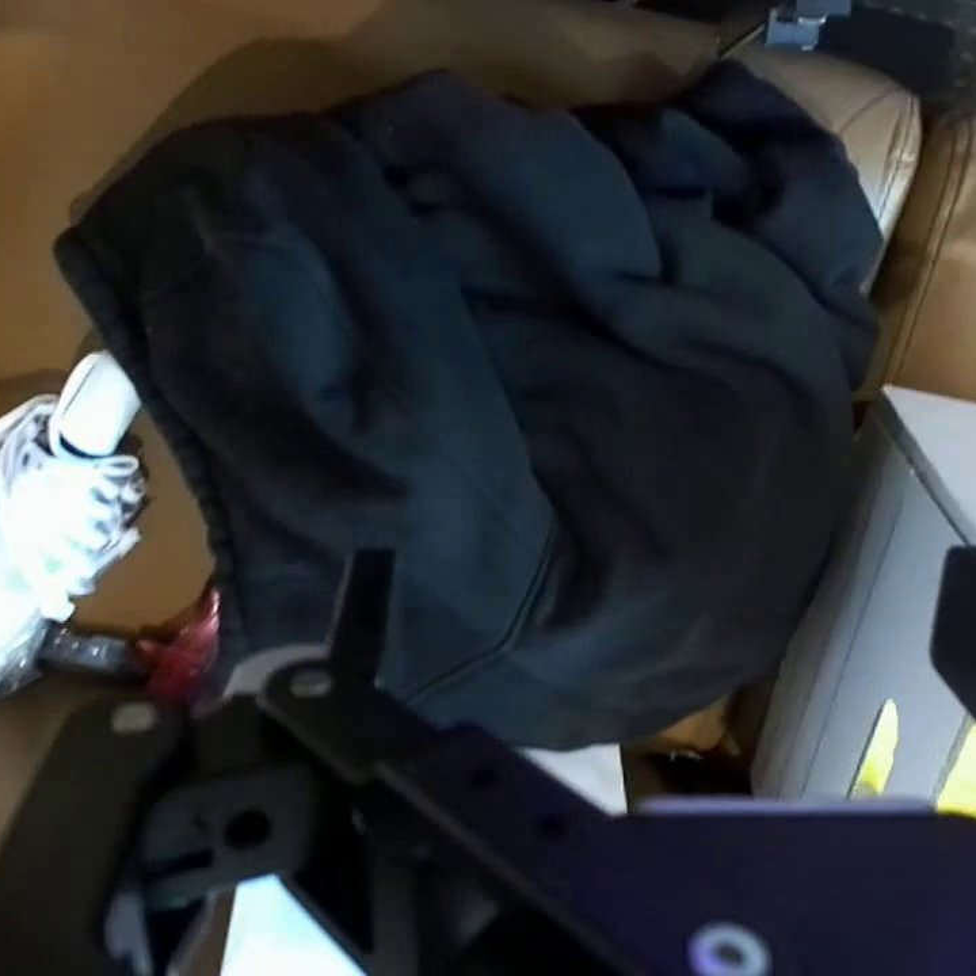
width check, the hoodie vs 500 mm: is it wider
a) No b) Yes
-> a
